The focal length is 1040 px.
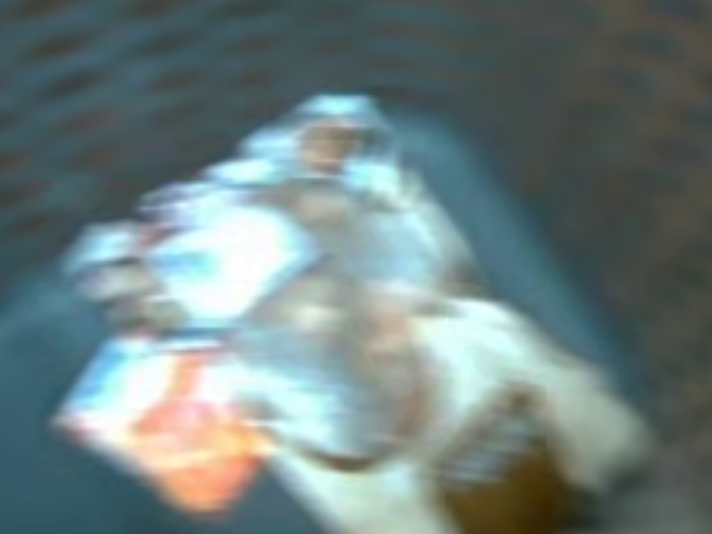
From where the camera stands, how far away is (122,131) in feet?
1.369

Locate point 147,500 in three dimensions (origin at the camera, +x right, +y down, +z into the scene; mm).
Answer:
(-87, 101, 461)

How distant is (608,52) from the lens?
0.388 meters

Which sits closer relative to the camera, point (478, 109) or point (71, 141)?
point (71, 141)

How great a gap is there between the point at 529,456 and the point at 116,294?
0.641 ft

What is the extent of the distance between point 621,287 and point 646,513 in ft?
0.362

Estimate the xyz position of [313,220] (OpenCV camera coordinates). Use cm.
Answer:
(-1.7, -2.0, 46.6)

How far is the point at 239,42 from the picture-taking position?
410mm

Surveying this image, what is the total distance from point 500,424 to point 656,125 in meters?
0.146

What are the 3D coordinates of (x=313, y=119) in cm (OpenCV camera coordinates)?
(-1.7, -6.6, 48.3)

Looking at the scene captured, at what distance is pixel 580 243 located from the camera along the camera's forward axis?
0.479 metres

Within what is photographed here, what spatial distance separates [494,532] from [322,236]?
14.9cm

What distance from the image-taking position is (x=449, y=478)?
0.441 metres

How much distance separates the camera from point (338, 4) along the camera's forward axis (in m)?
0.426

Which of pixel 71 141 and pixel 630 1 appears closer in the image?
pixel 630 1

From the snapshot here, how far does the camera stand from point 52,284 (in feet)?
1.572

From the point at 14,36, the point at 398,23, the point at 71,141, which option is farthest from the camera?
the point at 398,23

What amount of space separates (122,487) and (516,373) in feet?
0.579

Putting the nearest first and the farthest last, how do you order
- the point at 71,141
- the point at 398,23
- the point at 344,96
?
the point at 71,141
the point at 398,23
the point at 344,96

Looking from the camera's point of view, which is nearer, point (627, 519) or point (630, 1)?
point (630, 1)

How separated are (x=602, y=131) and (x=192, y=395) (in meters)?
0.208

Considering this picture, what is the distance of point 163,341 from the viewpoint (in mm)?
470

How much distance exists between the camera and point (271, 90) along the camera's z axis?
17.68 inches
